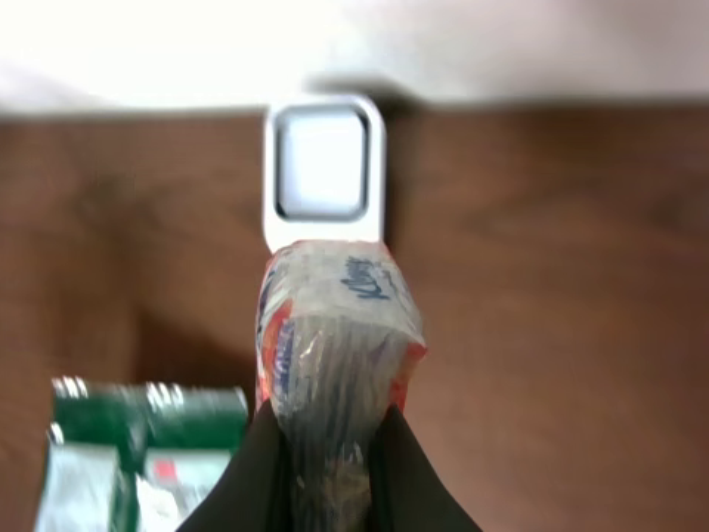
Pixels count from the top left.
Give the depth of pixel (241, 77) relative to the camera. In inches, please. A rough figure will do.
Answer: 16 inches
whats closer to the camera pixel (674, 503) or pixel (87, 175)
Answer: pixel (674, 503)
Tell me if pixel (675, 506) is nearer to the camera than 20 inches. True or false?
Answer: true
How far do you reckon pixel (87, 175) is from pixel (638, 116)? In inches, please. A rough figure will do.
Answer: 20 inches
Find the distance between pixel (263, 189) and pixel (650, 79). In inches, please. A rough figure will do.
Answer: 13 inches
Distance of pixel (263, 189) from camera < 40 inches? True or false?
Answer: true
Tell me how far into the scene pixel (638, 116) sits, measured from the camera. In inches, please. A rough figure will do.
Answer: 15 inches
is the camera less than 9 inches away from pixel (650, 79)
True or false?
Answer: false
